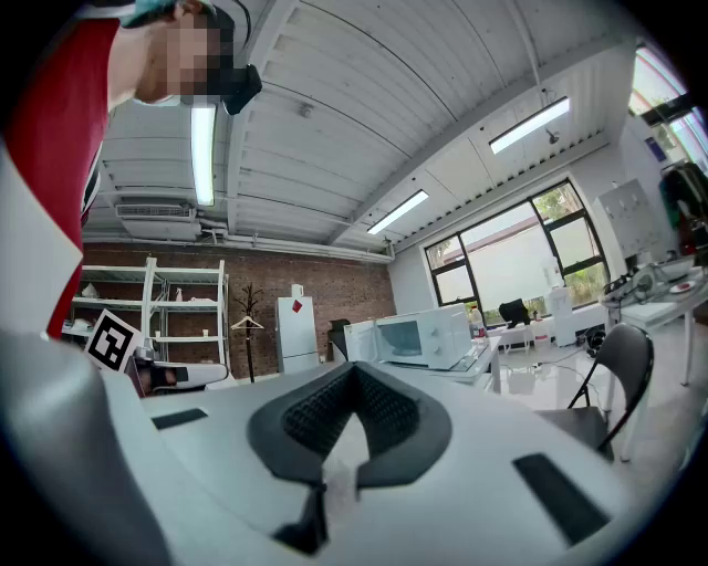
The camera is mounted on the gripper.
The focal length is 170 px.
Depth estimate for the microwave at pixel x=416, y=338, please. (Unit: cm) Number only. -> 72.2
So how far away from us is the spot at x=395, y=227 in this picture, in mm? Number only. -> 3348
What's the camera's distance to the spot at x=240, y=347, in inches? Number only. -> 84.2
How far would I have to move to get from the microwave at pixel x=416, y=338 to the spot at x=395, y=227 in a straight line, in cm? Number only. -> 303.7
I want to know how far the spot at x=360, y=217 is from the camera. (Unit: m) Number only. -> 2.577
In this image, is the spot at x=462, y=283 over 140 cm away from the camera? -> yes
